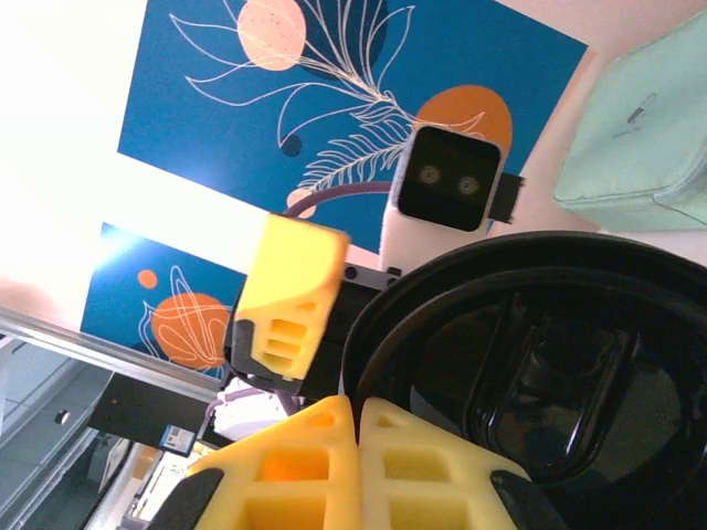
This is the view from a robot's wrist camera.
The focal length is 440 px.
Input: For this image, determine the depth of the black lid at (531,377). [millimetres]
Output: Approximately 94 millimetres.
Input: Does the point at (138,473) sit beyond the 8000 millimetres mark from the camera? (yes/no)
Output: No
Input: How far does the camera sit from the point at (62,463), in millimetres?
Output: 3817 millimetres.
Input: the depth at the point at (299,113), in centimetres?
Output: The depth is 66.5 centimetres.
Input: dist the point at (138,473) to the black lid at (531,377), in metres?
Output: That's roughly 4.747 metres.
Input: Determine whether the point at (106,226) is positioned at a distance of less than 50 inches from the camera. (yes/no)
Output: Yes
